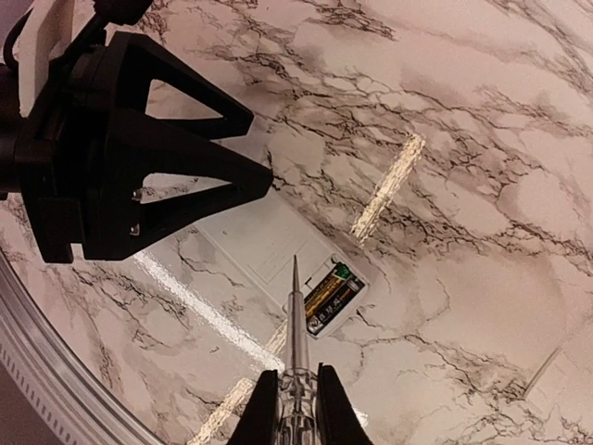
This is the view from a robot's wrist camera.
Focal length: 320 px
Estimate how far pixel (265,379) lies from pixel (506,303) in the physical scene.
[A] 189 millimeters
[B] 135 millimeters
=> [A]
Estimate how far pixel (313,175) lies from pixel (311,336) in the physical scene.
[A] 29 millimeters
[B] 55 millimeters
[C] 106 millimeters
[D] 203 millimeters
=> [C]
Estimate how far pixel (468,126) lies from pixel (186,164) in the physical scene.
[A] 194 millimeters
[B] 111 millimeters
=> [A]
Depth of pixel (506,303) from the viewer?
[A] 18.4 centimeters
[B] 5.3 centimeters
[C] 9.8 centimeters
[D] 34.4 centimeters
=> [A]
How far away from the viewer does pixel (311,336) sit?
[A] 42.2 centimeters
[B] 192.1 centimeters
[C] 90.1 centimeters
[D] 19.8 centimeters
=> [D]
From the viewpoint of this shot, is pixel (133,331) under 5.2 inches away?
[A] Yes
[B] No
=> [B]
